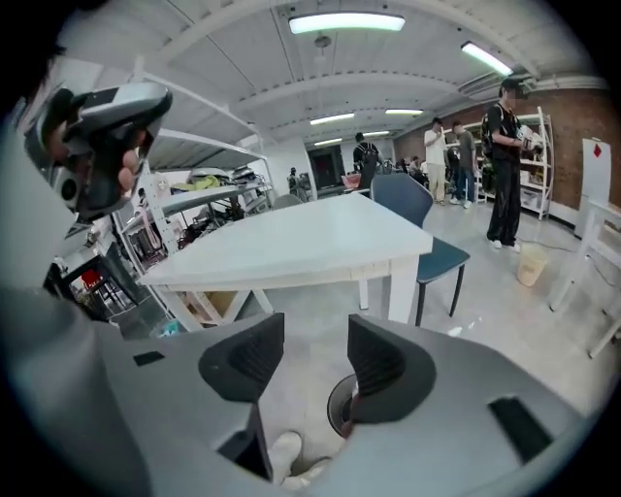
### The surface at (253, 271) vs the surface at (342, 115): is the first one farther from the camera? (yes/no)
No

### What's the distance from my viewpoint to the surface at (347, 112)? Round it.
Its depth is about 141 inches.

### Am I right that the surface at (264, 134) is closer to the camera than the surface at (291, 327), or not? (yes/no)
No

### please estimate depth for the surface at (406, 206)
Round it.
31 inches.

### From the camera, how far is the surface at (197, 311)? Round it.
It's roughly 34 inches from the lens.

